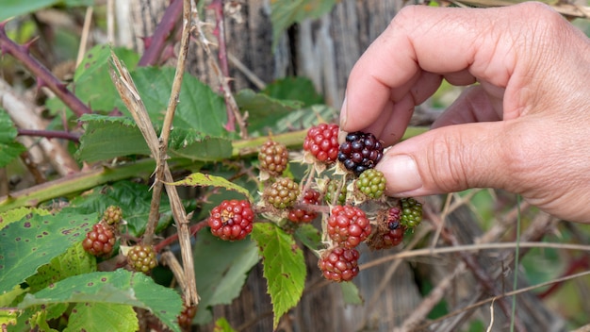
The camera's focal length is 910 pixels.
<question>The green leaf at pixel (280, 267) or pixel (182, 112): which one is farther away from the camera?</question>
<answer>That would be pixel (182, 112).</answer>
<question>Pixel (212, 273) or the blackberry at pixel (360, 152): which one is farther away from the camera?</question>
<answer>That would be pixel (212, 273).</answer>
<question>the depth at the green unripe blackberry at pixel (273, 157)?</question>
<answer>Depth: 14.8 inches.</answer>
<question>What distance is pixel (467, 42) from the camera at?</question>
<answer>14.1 inches or so.</answer>
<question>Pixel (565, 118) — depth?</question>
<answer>Its depth is about 13.8 inches.</answer>
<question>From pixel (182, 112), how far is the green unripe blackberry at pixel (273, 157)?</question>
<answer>Just about 3.3 inches.</answer>
